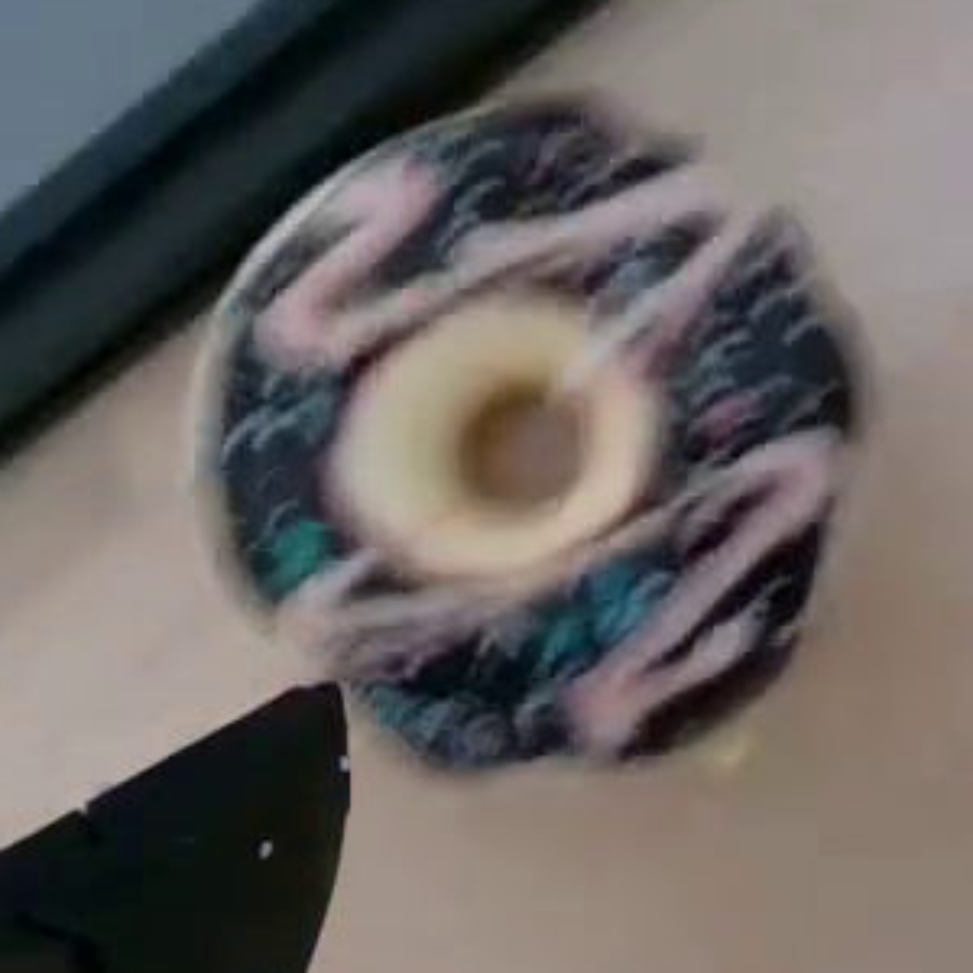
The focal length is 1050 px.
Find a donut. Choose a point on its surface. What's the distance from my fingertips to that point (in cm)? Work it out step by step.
Where the fingertips would meet: pixel (664, 704), depth ≈ 11.0 cm
Donut: pixel (527, 296), depth ≈ 11.9 cm
Ahead = object depth − fingertip depth = 11.9 − 11.0 = 0.9 cm
Right of the fingertips ≈ -1.5 cm
Down from the fingertips ≈ -4.4 cm
Total distance = √(ahead² + right² + down²) = √(0.9² + (-1.5)² + (-4.4)²) = 4.7 cm
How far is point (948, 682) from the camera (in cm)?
13.8
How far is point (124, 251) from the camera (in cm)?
13.7
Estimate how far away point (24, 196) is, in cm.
14.1
